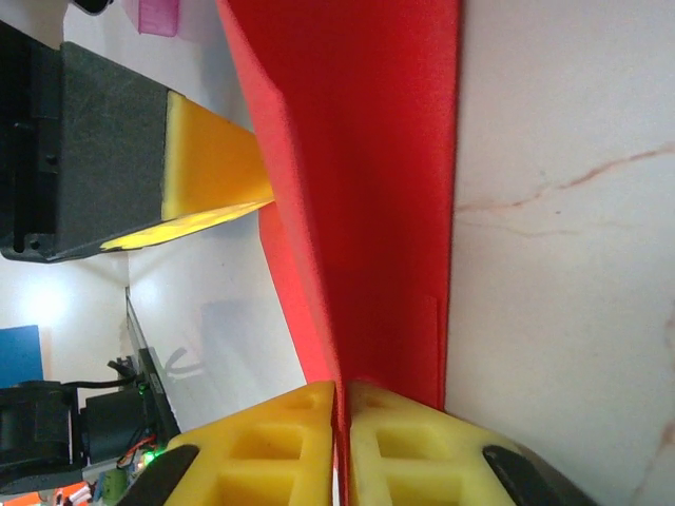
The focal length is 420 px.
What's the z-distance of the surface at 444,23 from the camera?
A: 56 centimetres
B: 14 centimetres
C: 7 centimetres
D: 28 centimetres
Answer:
C: 7 centimetres
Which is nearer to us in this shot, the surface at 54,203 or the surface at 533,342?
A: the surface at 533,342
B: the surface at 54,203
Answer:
A: the surface at 533,342
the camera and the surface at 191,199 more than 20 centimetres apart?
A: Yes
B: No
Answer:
B: No
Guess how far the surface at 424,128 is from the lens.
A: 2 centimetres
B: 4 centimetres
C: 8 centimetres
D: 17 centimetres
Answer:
C: 8 centimetres
